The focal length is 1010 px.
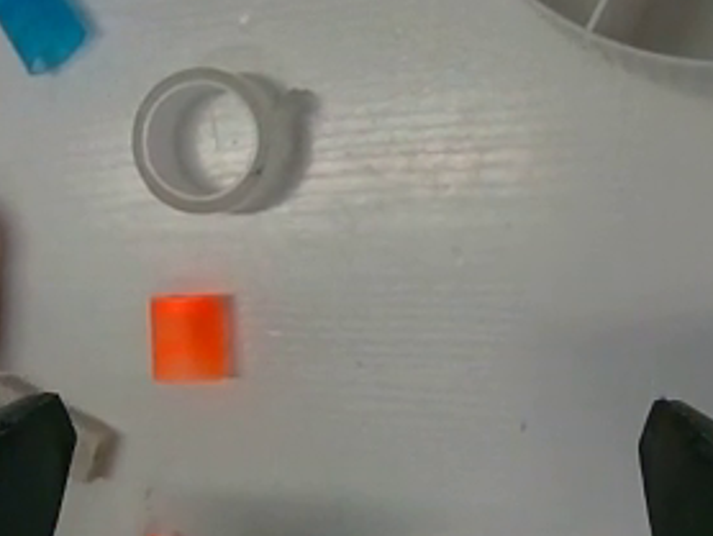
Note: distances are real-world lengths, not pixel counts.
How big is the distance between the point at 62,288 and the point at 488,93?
0.18m

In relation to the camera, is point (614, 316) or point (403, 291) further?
point (403, 291)

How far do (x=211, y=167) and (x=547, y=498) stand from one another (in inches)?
6.44

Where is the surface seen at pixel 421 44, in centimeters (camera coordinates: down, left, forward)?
(-7.3, -2.2, 33.4)

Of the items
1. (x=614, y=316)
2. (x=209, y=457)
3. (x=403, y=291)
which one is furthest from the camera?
(x=209, y=457)

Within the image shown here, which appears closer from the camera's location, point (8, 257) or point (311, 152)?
point (311, 152)

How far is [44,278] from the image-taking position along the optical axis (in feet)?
1.27

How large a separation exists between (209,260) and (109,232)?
42mm

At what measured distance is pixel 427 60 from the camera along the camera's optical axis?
1.094ft

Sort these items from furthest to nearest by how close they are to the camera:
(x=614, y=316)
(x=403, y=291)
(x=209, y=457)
(x=209, y=457), (x=403, y=291), (x=614, y=316)

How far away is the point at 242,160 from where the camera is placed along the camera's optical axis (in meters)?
0.36

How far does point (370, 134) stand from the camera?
0.34 meters

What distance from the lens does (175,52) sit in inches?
14.31

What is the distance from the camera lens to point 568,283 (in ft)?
1.06

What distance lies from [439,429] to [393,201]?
7.9 centimetres

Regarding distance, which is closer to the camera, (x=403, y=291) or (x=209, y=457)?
(x=403, y=291)

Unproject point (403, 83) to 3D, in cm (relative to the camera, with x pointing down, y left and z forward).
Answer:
(-6.1, -1.6, 33.7)

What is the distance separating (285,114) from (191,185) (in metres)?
0.04

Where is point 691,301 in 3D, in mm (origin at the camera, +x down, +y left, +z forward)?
(11, -105, 312)

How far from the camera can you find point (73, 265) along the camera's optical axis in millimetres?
383

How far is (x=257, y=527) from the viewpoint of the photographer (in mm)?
367

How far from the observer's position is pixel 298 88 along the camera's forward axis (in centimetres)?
34.8
